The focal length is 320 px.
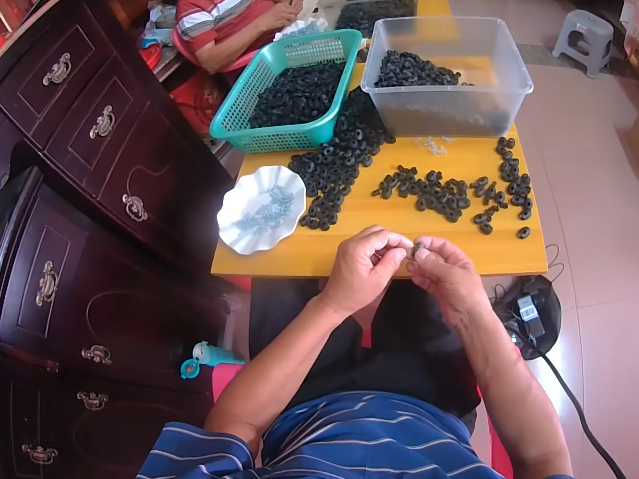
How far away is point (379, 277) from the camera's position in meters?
0.39

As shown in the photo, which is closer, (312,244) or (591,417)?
(312,244)

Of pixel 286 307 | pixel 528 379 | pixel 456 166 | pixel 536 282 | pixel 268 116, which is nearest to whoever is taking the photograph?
pixel 528 379

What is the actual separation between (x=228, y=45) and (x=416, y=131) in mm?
744

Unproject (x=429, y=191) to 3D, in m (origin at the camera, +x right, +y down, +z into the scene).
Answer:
(0.187, -0.082, 0.525)

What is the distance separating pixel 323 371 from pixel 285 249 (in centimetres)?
21.7

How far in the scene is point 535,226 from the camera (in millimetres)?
435

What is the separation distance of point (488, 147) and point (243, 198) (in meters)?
0.49

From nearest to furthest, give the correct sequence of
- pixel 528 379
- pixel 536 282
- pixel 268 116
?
pixel 528 379 → pixel 268 116 → pixel 536 282

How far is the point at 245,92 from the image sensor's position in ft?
2.41

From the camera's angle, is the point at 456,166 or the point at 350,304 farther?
the point at 456,166

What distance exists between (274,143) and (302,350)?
428 mm

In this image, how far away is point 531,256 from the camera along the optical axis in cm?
42.1

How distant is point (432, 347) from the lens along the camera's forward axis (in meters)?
0.48

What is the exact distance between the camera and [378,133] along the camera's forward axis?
0.60m

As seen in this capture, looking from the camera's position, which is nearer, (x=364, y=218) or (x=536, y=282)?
(x=364, y=218)

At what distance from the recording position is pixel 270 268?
22.01 inches

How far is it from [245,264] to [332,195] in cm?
20.2

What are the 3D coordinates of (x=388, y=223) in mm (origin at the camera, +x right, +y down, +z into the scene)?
(116, -26, 529)

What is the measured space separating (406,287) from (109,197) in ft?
2.15

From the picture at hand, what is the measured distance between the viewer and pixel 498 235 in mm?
454

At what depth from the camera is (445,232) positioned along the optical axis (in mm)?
486

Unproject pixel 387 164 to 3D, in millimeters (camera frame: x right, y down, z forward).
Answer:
(124, -141, 581)
